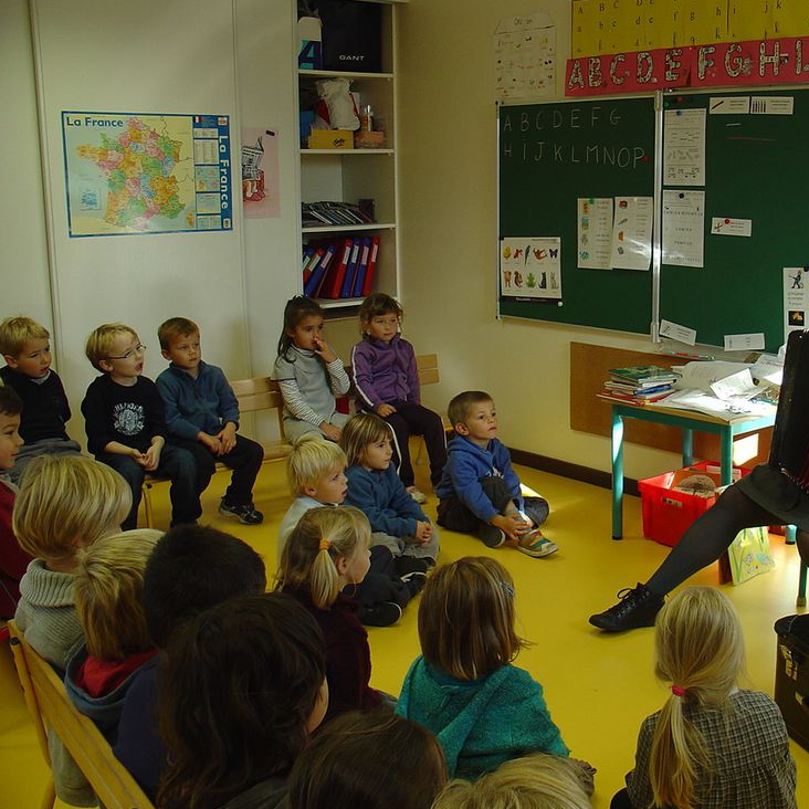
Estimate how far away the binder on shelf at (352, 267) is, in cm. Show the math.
Endpoints: (356, 237), (348, 298)
Real size ≈ 35.0 cm
Size in pixels = √((356 - 348)² + (298 - 237)²) = 62 px
Focal length ≈ 1080 px
Distance = focal length · real size / size in pixels = 1080 · 35.0 / 62 = 609.7 cm
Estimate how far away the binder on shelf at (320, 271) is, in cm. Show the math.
Endpoints: (321, 245), (314, 297)
Real size ≈ 29.0 cm
Size in pixels = √((321 - 314)² + (297 - 245)²) = 52 px
Distance = focal length · real size / size in pixels = 1080 · 29.0 / 52 = 602.3 cm
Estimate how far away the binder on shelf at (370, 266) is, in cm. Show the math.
Endpoints: (374, 236), (367, 295)
Real size ≈ 34.4 cm
Size in pixels = √((374 - 367)² + (295 - 236)²) = 59 px
Distance = focal length · real size / size in pixels = 1080 · 34.4 / 59 = 629.7 cm
